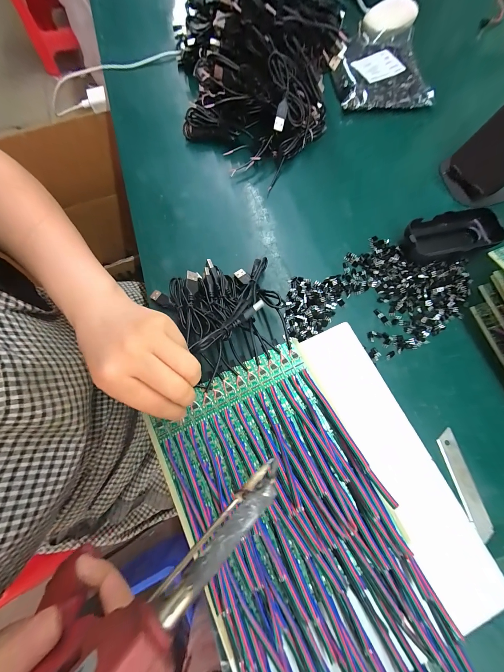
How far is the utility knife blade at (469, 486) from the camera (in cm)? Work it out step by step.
Opposite edges: (442, 433), (489, 541)
Actual span ~ 11.7 cm
Apparent span = sqrt((489 - 442)**2 + (541 - 433)**2) = 118 px
Focal length ~ 250 px
Distance = focal length * actual span / apparent span = 250 * 11.7 / 118 = 24.8 cm
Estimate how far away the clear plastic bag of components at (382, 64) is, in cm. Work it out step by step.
Opposite edges: (334, 89), (433, 89)
Actual span ~ 15.5 cm
Apparent span = 433 - 334 = 99 px
Distance = focal length * actual span / apparent span = 250 * 15.5 / 99 = 39.1 cm
